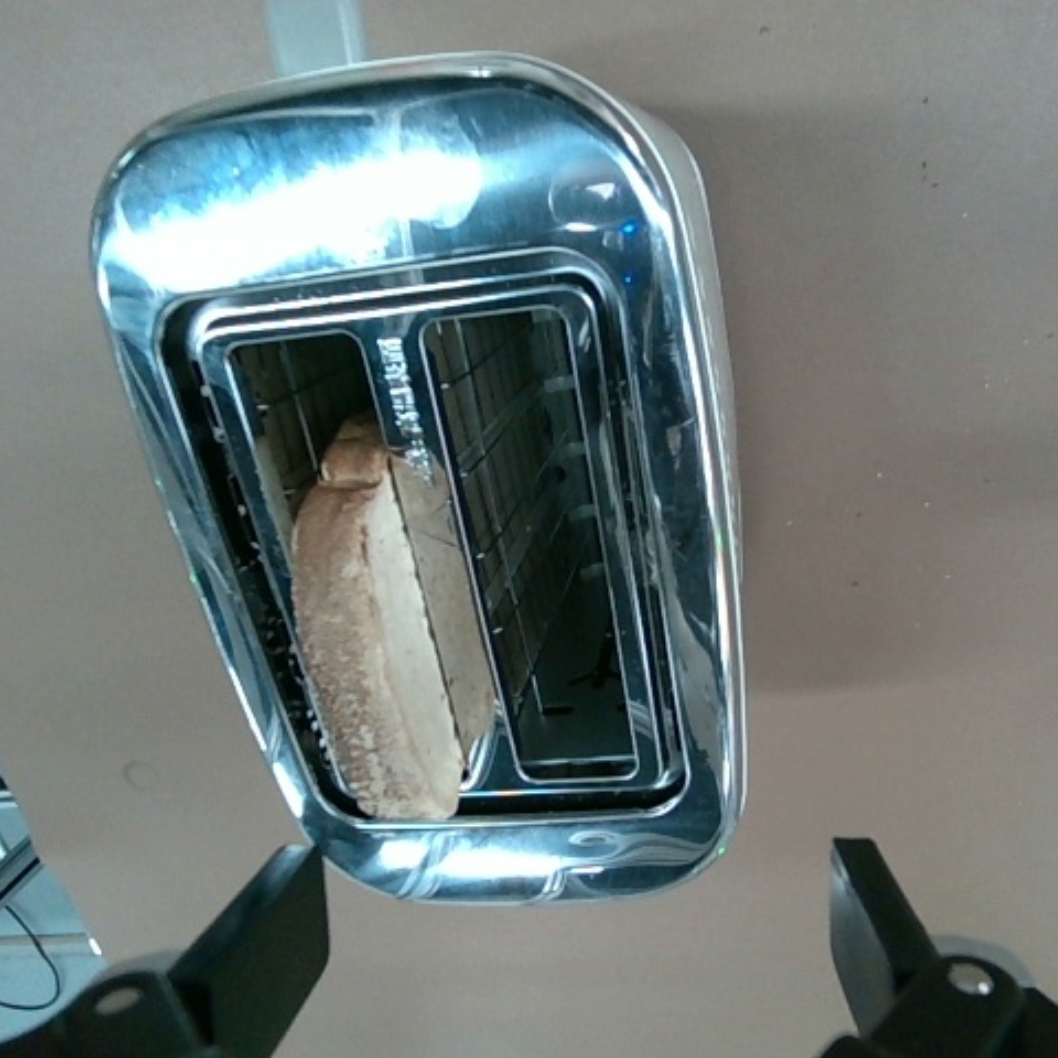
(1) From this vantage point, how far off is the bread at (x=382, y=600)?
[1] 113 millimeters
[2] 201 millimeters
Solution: 2
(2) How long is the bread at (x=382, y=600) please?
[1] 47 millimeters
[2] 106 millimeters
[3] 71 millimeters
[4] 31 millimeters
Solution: 2
